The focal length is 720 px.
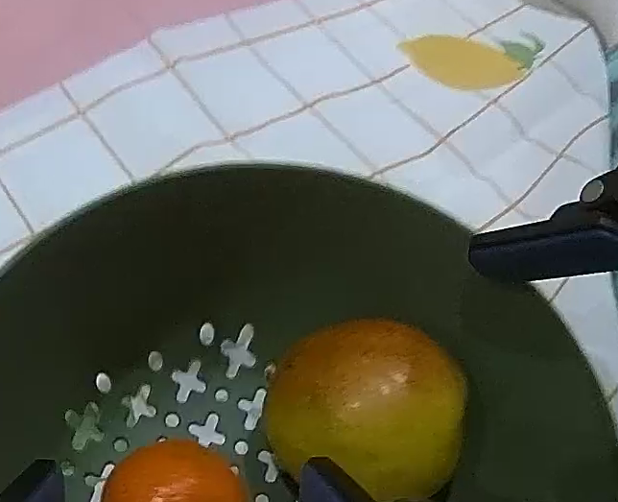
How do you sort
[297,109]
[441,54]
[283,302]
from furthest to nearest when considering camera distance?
[441,54]
[297,109]
[283,302]

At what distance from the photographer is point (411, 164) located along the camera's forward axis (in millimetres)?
332

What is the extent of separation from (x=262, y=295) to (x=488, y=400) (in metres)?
0.085

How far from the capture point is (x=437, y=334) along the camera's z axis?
233mm

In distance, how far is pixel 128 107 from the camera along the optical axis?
12.21 inches

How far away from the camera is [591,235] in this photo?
16.8 centimetres

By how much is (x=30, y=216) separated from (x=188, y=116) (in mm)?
85

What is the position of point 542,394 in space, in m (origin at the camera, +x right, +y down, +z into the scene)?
(0.075, 0.043, 0.214)

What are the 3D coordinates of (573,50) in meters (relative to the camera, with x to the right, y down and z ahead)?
(0.153, -0.114, 0.377)

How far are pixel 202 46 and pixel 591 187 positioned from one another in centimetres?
22.2

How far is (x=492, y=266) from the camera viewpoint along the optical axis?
0.643 feet

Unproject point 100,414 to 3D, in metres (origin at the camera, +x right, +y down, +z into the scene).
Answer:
(-0.070, 0.055, 0.231)

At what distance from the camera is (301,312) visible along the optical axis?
0.817 ft

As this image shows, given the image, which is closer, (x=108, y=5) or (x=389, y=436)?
(x=389, y=436)

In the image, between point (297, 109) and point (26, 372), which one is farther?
point (297, 109)

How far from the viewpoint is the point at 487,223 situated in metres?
0.320

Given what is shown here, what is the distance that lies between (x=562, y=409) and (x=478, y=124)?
180 millimetres

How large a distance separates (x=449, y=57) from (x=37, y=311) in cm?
27.5

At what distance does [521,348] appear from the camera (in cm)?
21.8

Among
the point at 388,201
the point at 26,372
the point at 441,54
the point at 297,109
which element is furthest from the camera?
the point at 441,54

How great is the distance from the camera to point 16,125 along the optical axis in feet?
0.970

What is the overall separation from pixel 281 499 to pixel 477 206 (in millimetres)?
163

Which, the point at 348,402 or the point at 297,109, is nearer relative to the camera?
the point at 348,402
